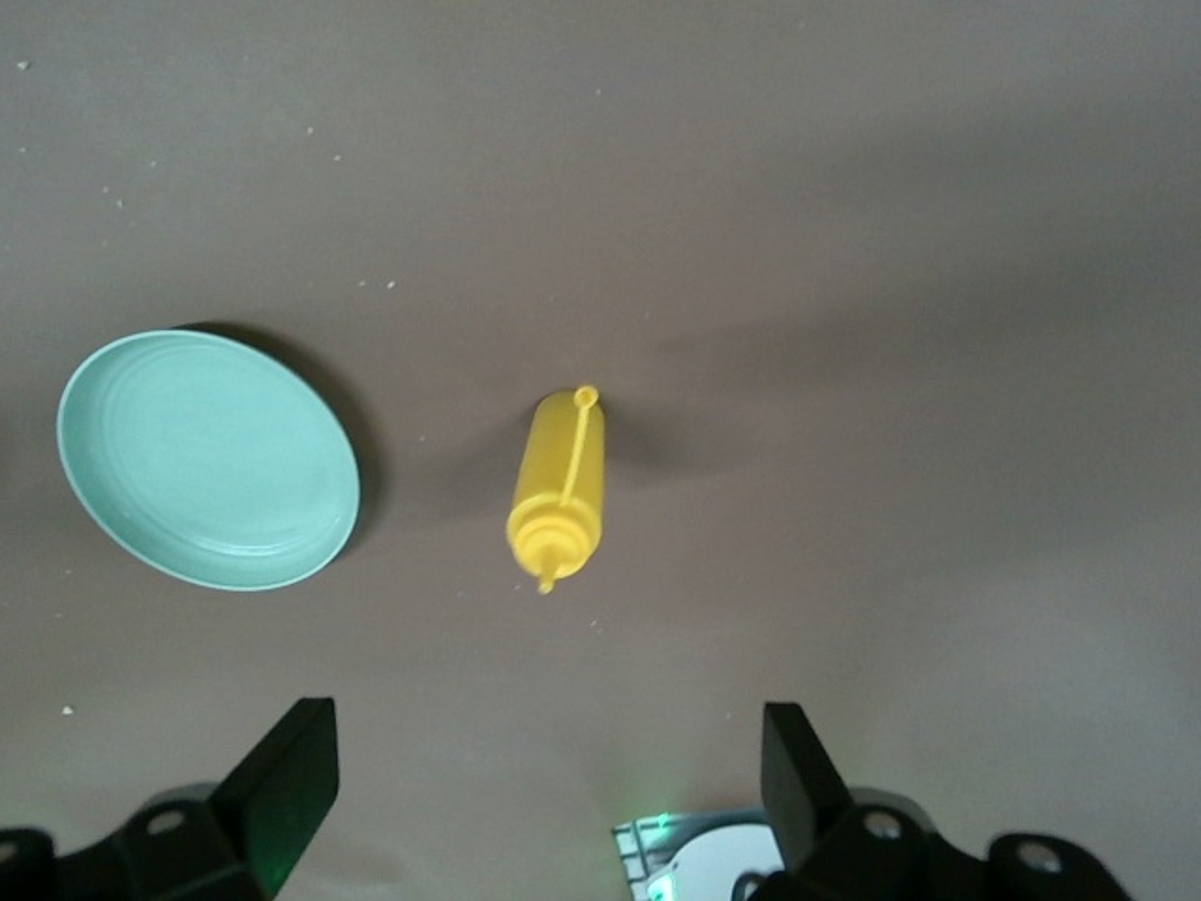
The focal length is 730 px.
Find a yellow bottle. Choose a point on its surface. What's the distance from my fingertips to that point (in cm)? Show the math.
Where the fingertips would meet: pixel (557, 718), depth ~ 16.4 cm
Yellow bottle: pixel (552, 530), depth ~ 35.0 cm
Ahead = object depth - fingertip depth = 35.0 - 16.4 = 18.6 cm
Right of the fingertips ~ -1.5 cm
Down from the fingertips ~ -2.3 cm
Total distance = sqrt(ahead**2 + right**2 + down**2) = sqrt(18.6**2 + (-1.5)**2 + (-2.3)**2) = 18.8 cm
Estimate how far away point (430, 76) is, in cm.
39.7
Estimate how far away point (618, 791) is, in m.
0.66
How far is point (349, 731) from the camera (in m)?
0.63
